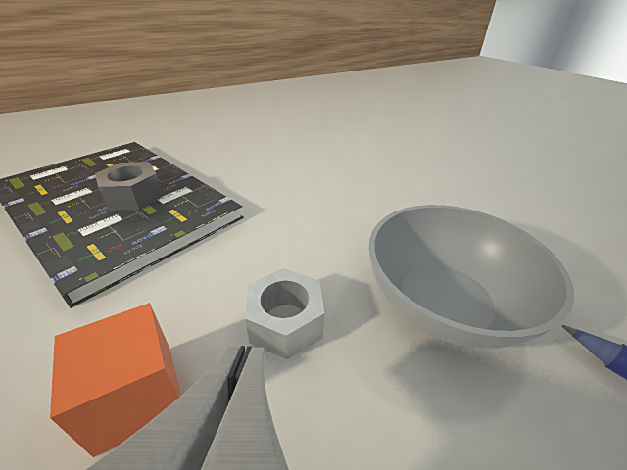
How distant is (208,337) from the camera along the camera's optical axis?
0.170 meters

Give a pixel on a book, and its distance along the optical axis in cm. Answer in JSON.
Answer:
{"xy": [101, 235], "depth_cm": 21.6}

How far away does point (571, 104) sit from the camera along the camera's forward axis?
0.529m

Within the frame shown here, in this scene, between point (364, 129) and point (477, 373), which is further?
point (364, 129)

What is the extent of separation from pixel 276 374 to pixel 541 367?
130mm

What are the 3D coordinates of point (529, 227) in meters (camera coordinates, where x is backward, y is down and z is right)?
(-0.254, -0.006, 0.169)

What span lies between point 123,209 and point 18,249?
7.0cm

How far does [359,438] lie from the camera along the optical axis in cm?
13.4

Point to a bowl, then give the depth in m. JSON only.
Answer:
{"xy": [468, 276], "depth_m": 0.204}

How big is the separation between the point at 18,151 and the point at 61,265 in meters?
0.246

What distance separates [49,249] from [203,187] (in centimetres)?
11.0

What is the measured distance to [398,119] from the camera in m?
0.449

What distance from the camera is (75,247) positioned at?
0.206m

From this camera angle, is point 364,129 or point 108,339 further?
point 364,129

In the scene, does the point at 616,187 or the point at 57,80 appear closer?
the point at 616,187

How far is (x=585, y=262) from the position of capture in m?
0.223

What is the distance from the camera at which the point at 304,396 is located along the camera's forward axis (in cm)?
14.7

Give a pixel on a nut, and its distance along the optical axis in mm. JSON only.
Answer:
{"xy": [289, 330], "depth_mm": 150}

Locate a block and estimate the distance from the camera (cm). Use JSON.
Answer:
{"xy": [112, 378], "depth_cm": 11.5}

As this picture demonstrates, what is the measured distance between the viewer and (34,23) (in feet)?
1.365

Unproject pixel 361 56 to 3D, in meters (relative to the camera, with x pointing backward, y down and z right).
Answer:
(-0.699, -0.386, 0.105)
